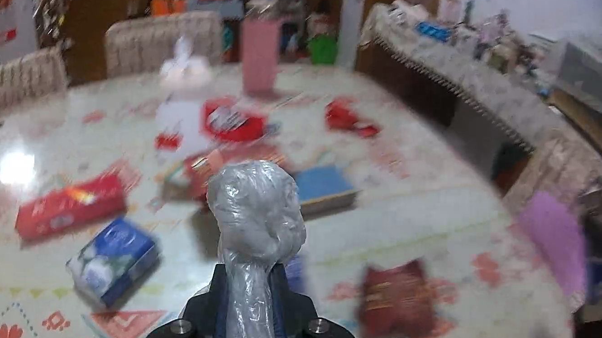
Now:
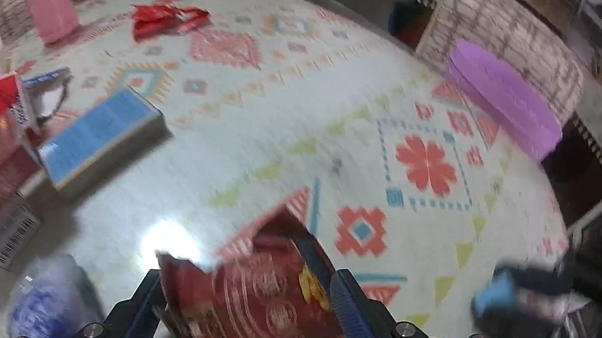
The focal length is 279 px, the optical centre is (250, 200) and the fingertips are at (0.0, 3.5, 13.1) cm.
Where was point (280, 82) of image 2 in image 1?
[419, 196]
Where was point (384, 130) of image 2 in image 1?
[472, 245]
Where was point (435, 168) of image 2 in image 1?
[494, 274]
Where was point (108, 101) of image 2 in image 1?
[322, 168]
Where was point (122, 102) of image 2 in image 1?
[335, 174]
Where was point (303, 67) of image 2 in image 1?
[433, 190]
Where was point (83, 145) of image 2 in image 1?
[309, 189]
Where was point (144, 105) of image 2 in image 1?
[349, 181]
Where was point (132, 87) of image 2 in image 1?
[335, 166]
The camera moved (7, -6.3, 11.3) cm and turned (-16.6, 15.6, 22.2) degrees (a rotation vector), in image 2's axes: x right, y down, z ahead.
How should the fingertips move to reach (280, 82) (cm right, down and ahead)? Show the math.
In image 1: (419, 196)
Lens distortion: too large to triangulate
Estimated depth ≈ 21.2 cm
Right of the camera ≈ 2.5 cm
Down from the camera ≈ -9.6 cm
From the fingertips = (right, down, depth) - fingertips = (2.5, -9.6, 21.2) - (0.0, 3.5, 13.1) = (2.5, -13.1, 8.1) cm
Between the fingers? no
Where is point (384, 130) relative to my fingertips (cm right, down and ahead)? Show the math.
In image 1: (472, 245)
Lens distortion: too large to triangulate
Estimated depth ≈ 18.6 cm
Right of the camera ≈ 10.0 cm
Down from the camera ≈ -5.2 cm
From the fingertips = (right, down, depth) - fingertips = (10.0, -5.2, 18.6) - (0.0, 3.5, 13.1) = (10.0, -8.7, 5.5) cm
Between the fingers? no
